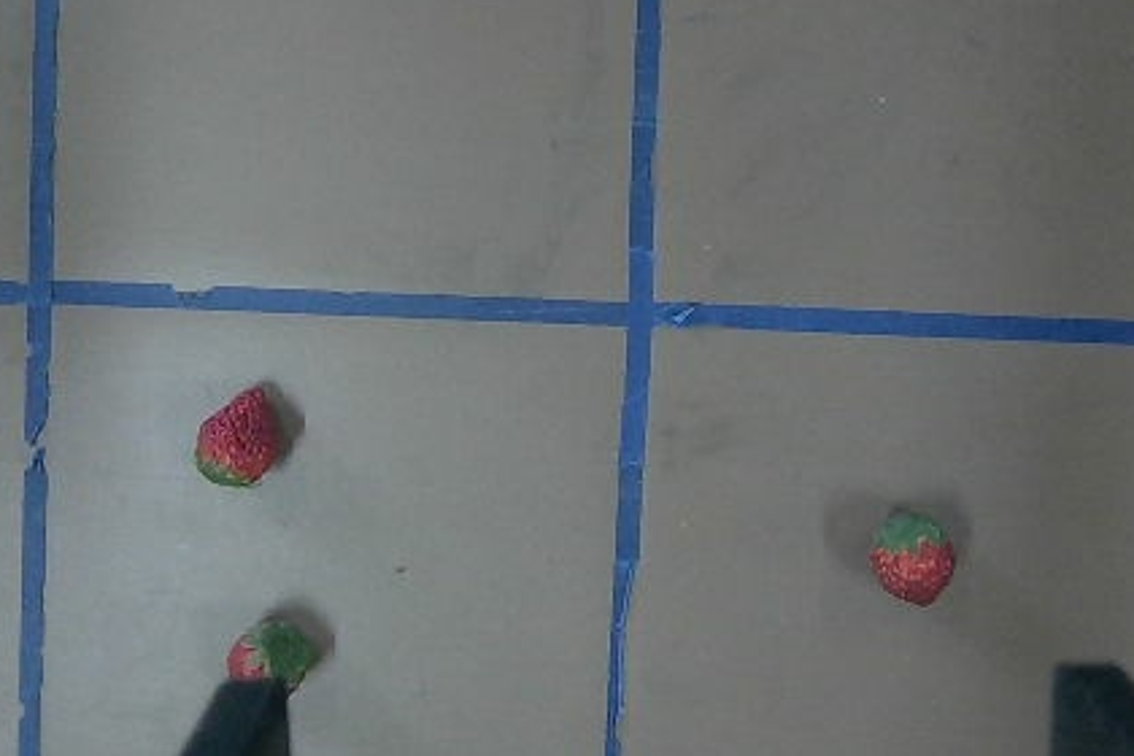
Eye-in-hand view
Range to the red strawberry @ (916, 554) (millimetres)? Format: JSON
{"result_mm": 479}
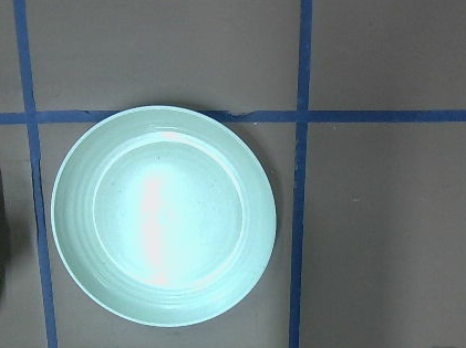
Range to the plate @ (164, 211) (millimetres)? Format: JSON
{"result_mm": 468}
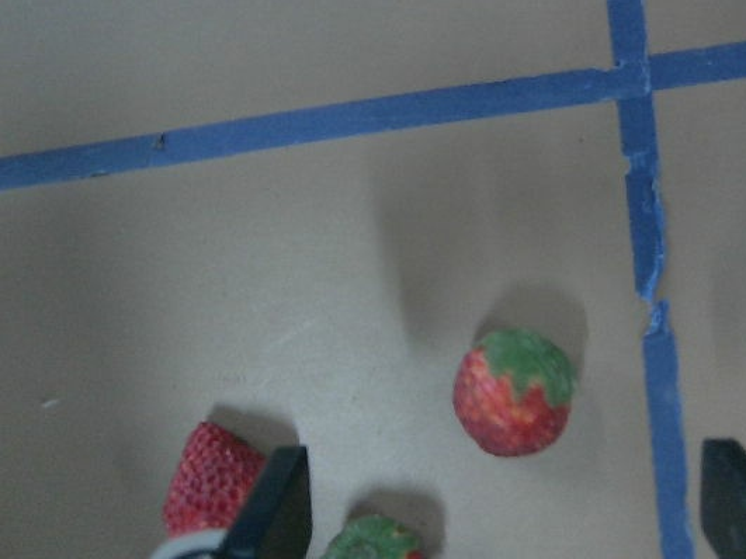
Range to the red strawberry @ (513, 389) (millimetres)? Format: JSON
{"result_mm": 174}
